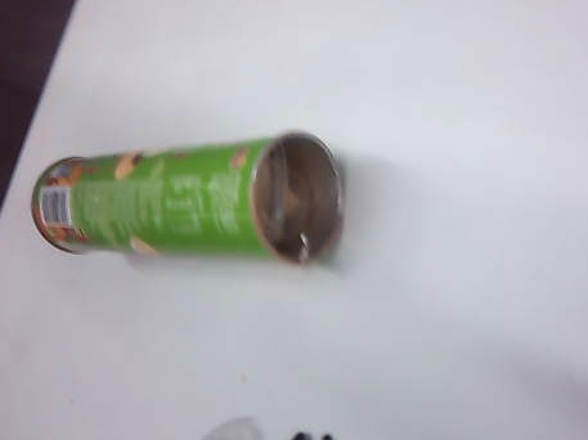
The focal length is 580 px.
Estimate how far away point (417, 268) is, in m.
0.30
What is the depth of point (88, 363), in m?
0.44
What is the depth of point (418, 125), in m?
0.32
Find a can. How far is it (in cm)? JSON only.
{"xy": [264, 196], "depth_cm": 28.6}
